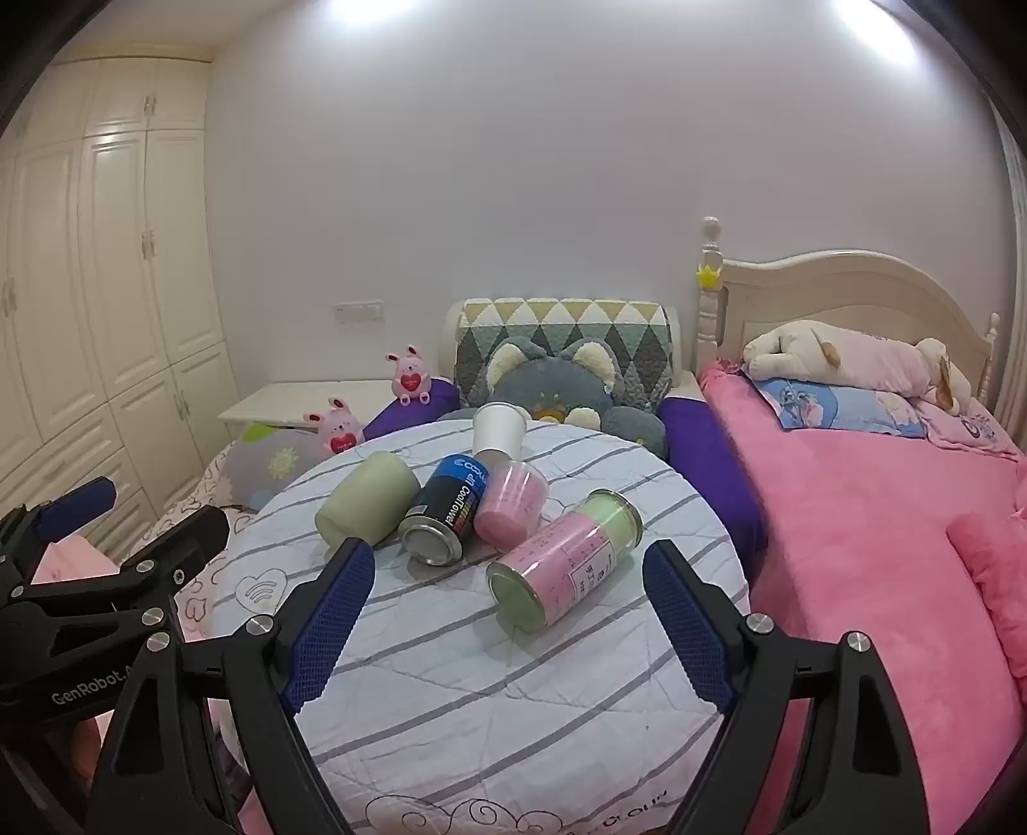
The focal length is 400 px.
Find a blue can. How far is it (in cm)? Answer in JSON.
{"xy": [447, 514], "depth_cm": 34.3}
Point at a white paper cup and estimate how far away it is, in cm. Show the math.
Location: (498, 429)
Opposite edges: (472, 430), (525, 431)
Size in the image = sqrt((525 - 472)**2 + (431 - 430)**2) = 53 px
Actual size ~ 6.6 cm
Distance from the camera = focal length * actual size / size in the image = 400 * 6.6 / 53 = 49.8 cm
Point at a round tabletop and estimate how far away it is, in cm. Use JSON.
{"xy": [488, 694], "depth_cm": 23.7}
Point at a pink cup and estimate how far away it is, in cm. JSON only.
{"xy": [511, 505], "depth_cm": 35.9}
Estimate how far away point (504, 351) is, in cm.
108.9
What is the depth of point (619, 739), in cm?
19.5
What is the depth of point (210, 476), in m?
1.233
